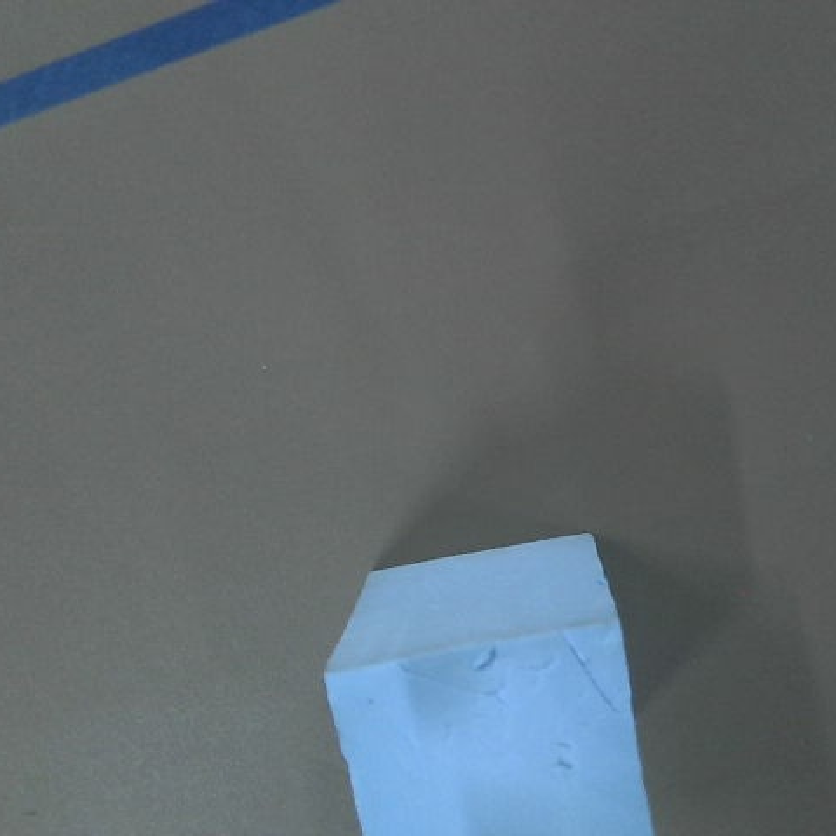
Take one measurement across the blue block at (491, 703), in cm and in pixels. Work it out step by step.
True span ≈ 5.9 cm
Endpoints: (339, 728), (628, 682)
Apparent span = √((628 - 339)² + (728 - 682)²) = 293 px
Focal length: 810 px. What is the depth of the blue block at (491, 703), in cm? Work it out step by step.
Distance = focal length · true span / apparent span = 810 · 5.9 / 293 = 16.3 cm
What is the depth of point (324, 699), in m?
0.232
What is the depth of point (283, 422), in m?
0.218
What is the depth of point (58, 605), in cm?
22.8
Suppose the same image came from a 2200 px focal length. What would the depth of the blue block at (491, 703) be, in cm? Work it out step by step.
Distance = focal length · true span / apparent span = 2200 · 5.9 / 293 = 44.3 cm
